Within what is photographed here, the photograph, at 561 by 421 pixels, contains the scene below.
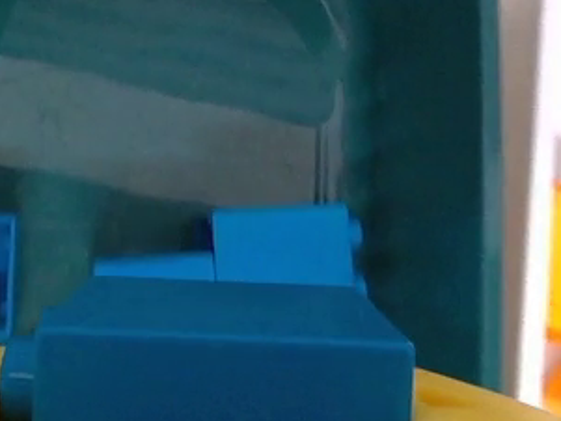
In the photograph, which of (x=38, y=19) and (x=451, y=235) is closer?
(x=451, y=235)

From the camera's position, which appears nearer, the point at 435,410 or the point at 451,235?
the point at 435,410

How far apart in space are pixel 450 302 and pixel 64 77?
0.418ft

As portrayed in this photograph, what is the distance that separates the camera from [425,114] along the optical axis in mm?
208

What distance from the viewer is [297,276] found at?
201mm

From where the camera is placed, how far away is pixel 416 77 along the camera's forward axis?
8.41 inches

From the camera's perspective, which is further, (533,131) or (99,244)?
(99,244)

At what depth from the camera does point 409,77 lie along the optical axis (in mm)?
218

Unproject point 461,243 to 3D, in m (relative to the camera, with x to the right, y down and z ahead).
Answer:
(0.044, 0.007, 0.189)

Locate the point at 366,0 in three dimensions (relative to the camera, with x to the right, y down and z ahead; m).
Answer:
(0.027, -0.066, 0.231)

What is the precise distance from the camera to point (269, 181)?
23.2 centimetres

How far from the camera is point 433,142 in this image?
0.670ft

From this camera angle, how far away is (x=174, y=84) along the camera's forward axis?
0.742ft

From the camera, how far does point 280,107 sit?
0.770 ft

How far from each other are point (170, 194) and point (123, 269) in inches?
1.58

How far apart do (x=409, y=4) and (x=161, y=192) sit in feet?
0.304

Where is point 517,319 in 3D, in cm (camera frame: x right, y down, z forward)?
(5.5, 2.5, 18.4)

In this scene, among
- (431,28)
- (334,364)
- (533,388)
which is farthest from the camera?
(431,28)

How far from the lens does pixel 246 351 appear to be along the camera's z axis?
71 millimetres

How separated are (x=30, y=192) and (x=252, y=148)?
0.070m

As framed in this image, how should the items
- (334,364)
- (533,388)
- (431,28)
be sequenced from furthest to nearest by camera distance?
1. (431,28)
2. (533,388)
3. (334,364)

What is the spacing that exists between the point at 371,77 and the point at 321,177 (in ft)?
0.118
